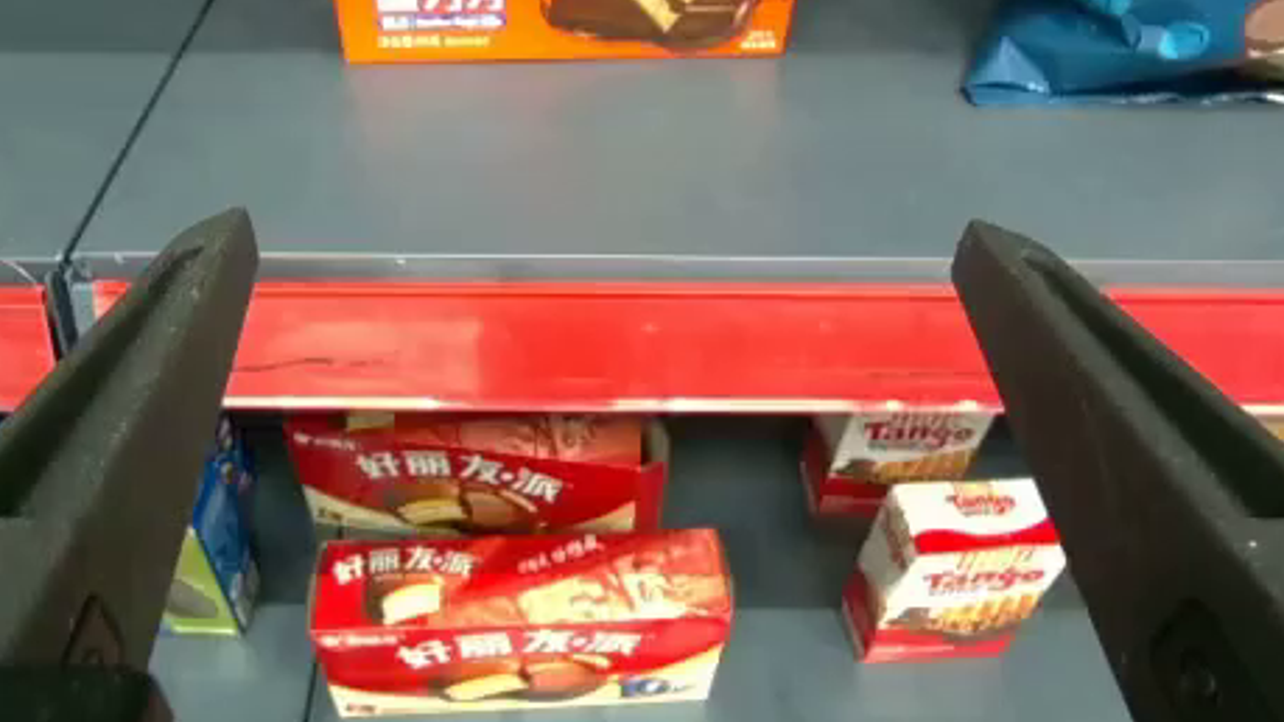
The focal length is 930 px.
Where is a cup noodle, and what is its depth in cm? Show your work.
Pixel: (580, 619)
Endpoints: (311, 630), (730, 616)
Size in the image = sqrt((730 - 311)^2 + (630 - 616)^2) = 419 px
Real size ≈ 22.7 cm
Depth = focal length * real size / size in the image = 930 * 22.7 / 419 = 50.4 cm
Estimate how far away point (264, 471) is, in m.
0.670
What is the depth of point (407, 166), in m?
0.316
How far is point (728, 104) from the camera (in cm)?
34.8
